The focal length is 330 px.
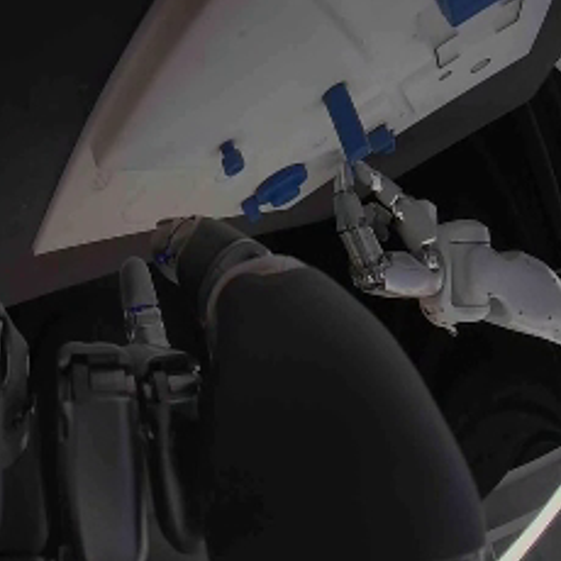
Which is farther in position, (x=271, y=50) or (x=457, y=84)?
(x=457, y=84)

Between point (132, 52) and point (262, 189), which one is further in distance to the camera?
point (262, 189)

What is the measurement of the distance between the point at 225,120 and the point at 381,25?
0.338ft

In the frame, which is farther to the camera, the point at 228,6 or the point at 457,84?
the point at 457,84

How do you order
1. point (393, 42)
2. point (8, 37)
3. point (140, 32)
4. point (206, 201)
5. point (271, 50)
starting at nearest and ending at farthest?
point (8, 37) < point (140, 32) < point (271, 50) < point (393, 42) < point (206, 201)

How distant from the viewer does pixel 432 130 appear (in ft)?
1.57

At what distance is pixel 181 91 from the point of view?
117 mm

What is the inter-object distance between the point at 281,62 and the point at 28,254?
0.19 m

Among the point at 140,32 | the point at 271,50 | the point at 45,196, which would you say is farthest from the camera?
the point at 45,196

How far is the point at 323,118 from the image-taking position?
8.75 inches

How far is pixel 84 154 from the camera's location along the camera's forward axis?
0.439ft

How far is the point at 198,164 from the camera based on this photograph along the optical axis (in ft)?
0.60

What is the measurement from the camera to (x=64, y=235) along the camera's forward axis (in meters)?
0.19

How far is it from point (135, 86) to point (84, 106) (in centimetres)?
3.3

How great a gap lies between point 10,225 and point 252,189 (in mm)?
224

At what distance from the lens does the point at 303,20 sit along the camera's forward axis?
118mm

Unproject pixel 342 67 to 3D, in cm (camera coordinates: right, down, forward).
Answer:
(3.6, -9.3, 16.7)

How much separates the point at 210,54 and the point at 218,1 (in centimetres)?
2.2

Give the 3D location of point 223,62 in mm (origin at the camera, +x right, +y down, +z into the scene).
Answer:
(-20, -67, 116)

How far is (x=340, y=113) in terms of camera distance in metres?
0.18

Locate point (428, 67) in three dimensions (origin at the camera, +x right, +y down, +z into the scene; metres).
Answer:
(0.125, -0.140, 0.243)

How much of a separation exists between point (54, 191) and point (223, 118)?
3.89 inches

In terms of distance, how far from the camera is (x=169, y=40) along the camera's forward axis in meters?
0.10
